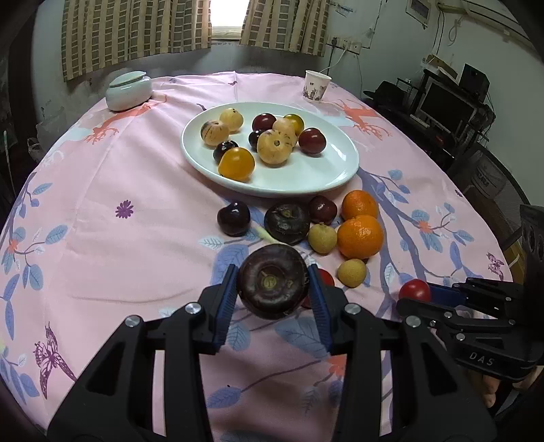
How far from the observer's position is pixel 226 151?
0.737 feet

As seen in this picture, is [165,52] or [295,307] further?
[165,52]

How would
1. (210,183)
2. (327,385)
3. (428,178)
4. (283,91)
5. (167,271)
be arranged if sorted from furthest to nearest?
(283,91)
(428,178)
(210,183)
(167,271)
(327,385)

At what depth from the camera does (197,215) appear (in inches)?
8.20

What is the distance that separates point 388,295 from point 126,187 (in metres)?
0.33

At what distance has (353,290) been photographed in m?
0.17

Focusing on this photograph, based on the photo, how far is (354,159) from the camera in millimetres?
272

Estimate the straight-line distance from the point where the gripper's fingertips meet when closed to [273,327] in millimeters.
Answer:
53

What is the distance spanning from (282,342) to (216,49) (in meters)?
1.26

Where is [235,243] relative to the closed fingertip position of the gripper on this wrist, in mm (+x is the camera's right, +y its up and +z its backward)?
(-33, 9, -62)

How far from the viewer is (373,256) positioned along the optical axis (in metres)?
0.20

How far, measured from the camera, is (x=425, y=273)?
7.66 inches

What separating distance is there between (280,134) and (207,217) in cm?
13.8

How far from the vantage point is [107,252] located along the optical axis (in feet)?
0.53

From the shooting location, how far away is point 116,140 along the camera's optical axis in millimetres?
285

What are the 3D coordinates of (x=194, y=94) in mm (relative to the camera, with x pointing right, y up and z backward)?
(-201, 316, -451)

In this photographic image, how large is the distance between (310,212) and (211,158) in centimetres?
14.9

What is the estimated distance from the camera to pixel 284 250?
0.384 ft

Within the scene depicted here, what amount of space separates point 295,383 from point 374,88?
1651 mm

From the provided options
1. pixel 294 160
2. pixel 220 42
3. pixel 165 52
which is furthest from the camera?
pixel 220 42

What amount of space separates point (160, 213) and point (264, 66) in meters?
1.16

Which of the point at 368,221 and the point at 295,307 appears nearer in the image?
the point at 295,307

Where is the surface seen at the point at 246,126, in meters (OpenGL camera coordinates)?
(-0.044, 0.154, -0.335)

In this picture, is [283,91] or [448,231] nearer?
[448,231]

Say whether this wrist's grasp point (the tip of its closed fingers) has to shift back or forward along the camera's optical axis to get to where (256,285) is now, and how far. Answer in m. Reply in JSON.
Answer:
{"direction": "back", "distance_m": 0.024}

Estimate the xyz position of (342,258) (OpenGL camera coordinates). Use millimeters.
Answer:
(69, -42, -196)

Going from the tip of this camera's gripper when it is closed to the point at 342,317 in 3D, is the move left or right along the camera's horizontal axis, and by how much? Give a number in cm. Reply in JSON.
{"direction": "right", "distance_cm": 3.0}
